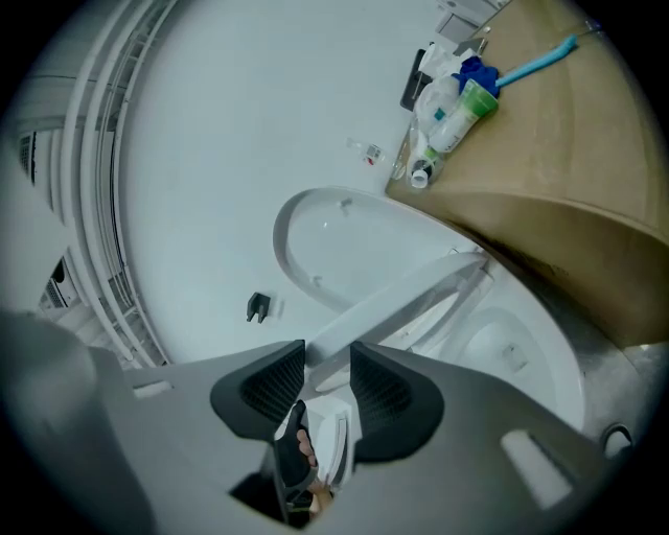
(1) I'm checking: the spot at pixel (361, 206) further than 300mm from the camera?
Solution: Yes
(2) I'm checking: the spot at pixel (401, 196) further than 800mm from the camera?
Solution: No
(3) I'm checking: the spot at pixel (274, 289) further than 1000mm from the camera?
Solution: No
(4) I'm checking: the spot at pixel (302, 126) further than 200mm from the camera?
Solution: Yes
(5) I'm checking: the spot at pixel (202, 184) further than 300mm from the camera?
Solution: Yes
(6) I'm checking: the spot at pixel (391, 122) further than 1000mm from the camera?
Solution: No
